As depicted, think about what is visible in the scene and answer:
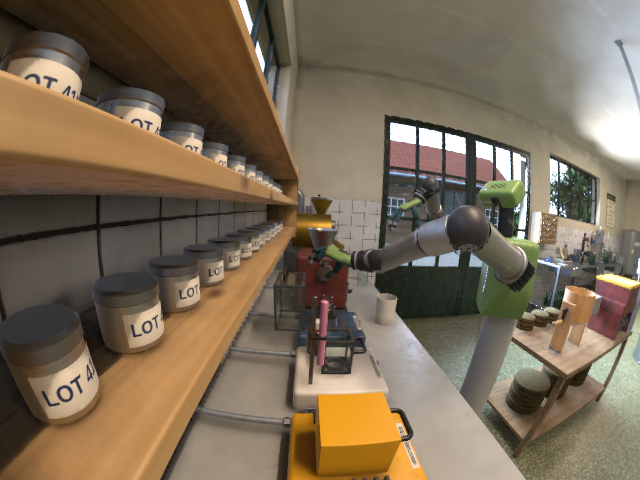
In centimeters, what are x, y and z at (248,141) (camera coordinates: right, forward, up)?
(-17.9, 57.8, 24.6)

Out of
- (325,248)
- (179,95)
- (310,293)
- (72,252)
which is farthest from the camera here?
(310,293)

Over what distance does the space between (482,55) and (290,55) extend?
2009 mm

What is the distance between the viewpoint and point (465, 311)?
3.136 m

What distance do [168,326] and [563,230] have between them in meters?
5.436

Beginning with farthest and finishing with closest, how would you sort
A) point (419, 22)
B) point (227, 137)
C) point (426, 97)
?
point (426, 97)
point (419, 22)
point (227, 137)

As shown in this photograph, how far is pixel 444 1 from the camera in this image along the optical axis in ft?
3.880

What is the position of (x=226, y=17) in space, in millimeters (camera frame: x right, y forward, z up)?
(-78, 140, 185)

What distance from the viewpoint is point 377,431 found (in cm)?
28.4

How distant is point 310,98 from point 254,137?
101.90 inches

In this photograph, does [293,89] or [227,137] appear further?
[293,89]

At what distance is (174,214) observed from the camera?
414 mm

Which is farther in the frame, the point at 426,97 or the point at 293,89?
the point at 426,97

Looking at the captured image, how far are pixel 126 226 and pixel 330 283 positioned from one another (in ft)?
2.993

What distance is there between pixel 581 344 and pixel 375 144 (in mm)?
2820

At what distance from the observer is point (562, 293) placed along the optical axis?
278.7cm

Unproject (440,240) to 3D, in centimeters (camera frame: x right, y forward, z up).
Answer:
(24.9, 47.9, -0.1)

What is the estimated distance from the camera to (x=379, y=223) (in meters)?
2.902

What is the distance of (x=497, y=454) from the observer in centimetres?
30.0

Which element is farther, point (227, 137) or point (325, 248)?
point (325, 248)

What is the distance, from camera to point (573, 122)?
7.221ft

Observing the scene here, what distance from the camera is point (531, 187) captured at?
9.634 feet

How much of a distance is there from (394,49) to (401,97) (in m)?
0.725
